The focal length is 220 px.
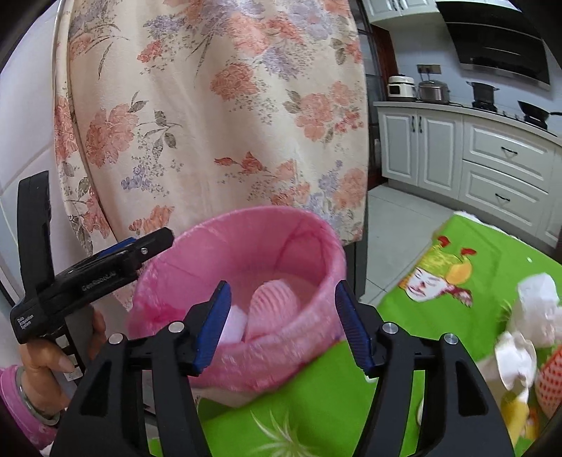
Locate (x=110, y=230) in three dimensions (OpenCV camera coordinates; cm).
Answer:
(-29.6, -0.4, 28.7)

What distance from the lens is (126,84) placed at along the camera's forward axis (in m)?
0.22

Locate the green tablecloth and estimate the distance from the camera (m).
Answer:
(457, 288), 0.195 m

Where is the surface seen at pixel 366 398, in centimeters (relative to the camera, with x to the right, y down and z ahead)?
(7.3, 14.4, 13.7)

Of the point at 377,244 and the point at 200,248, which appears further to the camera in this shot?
the point at 377,244

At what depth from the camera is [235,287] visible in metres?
0.36

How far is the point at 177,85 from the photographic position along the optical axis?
0.28 meters

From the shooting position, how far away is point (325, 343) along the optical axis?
184mm

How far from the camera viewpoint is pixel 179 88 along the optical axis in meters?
0.28

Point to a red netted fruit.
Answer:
[551,380]

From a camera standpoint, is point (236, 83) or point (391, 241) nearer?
point (236, 83)

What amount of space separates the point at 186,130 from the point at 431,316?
448 mm

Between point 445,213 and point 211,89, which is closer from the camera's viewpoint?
point 211,89

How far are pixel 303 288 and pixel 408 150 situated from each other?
1650 millimetres

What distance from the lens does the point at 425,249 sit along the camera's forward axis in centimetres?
109.4

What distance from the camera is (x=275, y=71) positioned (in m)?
0.34

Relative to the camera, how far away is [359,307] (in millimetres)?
90

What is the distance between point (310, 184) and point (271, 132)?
153 mm

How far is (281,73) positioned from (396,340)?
17.98 inches
